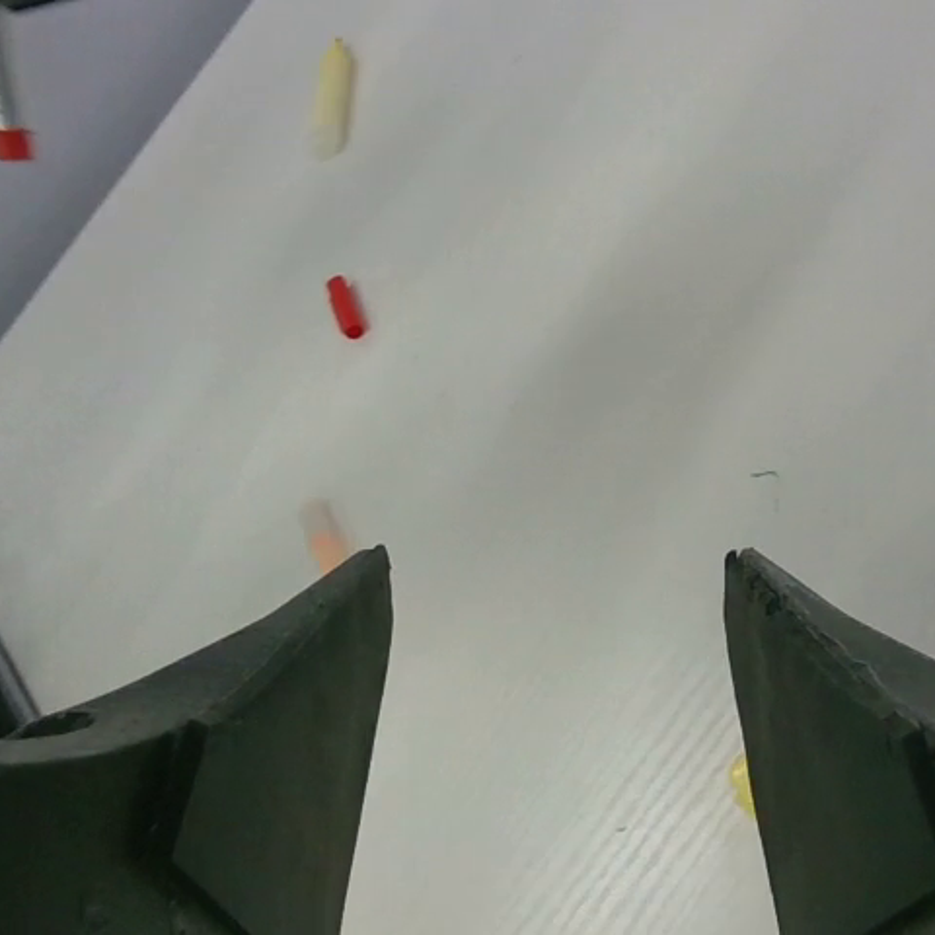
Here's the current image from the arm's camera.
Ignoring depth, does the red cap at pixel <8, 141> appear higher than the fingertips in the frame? yes
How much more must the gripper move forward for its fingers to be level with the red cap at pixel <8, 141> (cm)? around 11 cm
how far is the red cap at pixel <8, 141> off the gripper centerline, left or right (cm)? left 13 cm
